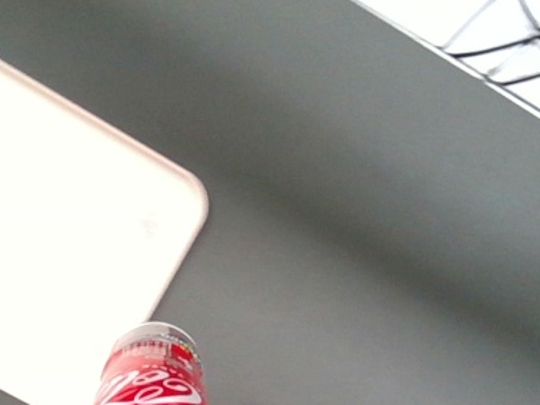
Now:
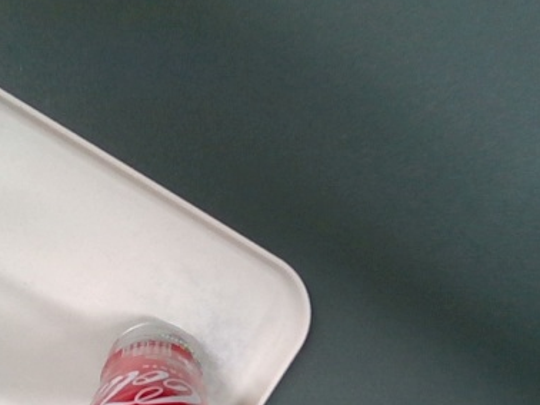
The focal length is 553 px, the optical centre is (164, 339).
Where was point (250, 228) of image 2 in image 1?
[168, 156]
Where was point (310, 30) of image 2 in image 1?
[197, 43]
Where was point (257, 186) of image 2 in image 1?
[171, 132]
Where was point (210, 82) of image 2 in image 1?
[142, 72]
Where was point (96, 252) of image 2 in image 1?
[78, 172]
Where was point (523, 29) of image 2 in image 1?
[316, 42]
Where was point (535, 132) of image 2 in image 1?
[328, 100]
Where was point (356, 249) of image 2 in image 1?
[230, 169]
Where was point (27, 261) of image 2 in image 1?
[37, 177]
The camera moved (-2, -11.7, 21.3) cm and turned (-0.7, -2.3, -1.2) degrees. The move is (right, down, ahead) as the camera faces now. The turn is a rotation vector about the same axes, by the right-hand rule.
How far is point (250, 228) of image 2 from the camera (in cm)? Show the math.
Match in image 1: (168, 156)
Lens distortion: small
With the camera's turn undone = (168, 156) rotated by (0.7, 2.3, 1.2) degrees = (194, 149)
Disparity in y = 149 − 228 = -79 px
Pixels from centre = 149 − 339 = -190 px
Depth = (focal length × move down − pixels from centre × move ahead) ÷ disparity = (553 × (-11.7) − (-190) × 21.3) ÷ (-79) = (-6470.1 − (-4047)) ÷ (-79) = -2423.1 ÷ (-79) = 30.7 cm
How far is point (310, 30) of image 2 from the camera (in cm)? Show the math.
Match in image 1: (197, 43)
Lens distortion: small
With the camera's turn undone = (197, 43) rotated by (0.7, 2.3, 1.2) degrees = (226, 34)
Disparity in x = 226 − 310 = -84 px
Pixels from centre = 226 − 164 = 62 px
Depth = (focal length × move right − pixels from centre × move ahead) ÷ disparity = (553 × (-2) − 62 × 21.3) ÷ (-84) = (-1106 − 1320.6) ÷ (-84) = -2426.6 ÷ (-84) = 28.9 cm
